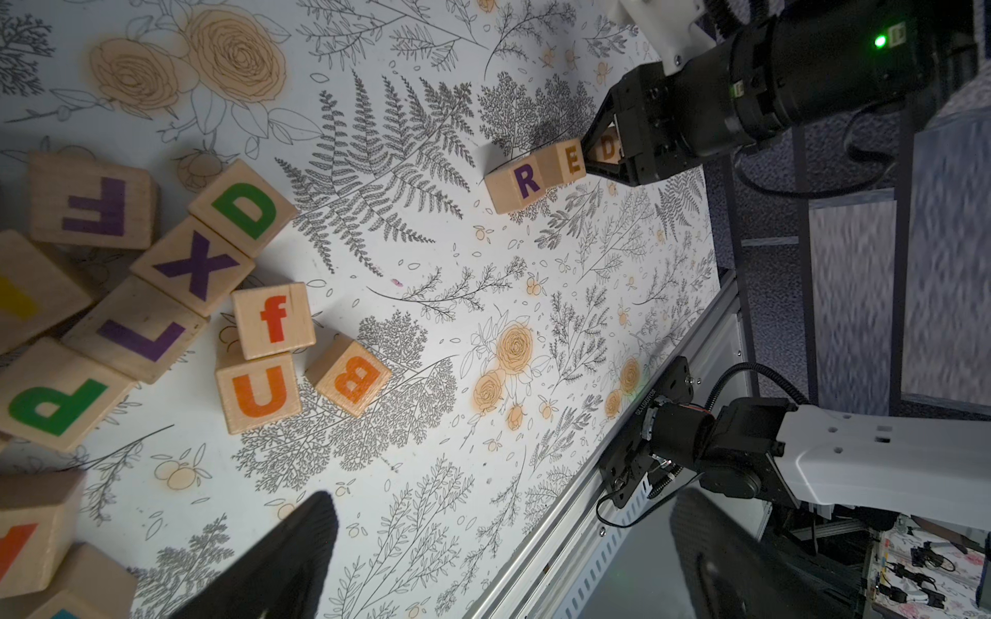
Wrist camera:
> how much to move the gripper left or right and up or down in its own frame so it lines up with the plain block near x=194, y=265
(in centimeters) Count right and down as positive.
[-12.7, -3.8]
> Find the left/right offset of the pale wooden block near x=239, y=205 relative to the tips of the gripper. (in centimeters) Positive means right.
-11.3
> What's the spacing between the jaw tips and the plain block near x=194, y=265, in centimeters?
15.1
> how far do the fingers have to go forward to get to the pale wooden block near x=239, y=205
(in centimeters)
9.2
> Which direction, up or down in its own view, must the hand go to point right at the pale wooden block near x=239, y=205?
up
